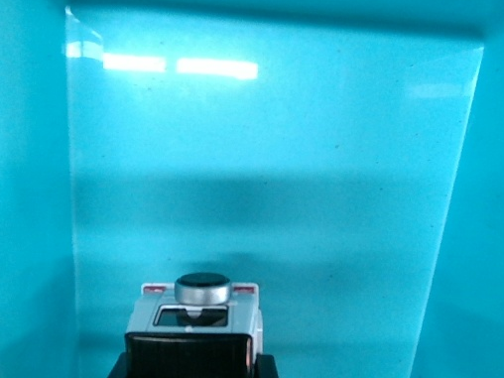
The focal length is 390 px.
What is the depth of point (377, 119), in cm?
21.1
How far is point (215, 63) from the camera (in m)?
0.199
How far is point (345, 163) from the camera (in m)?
0.217
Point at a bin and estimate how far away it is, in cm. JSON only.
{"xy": [333, 153], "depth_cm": 21.5}
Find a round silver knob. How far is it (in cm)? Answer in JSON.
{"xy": [194, 289], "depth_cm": 14.7}
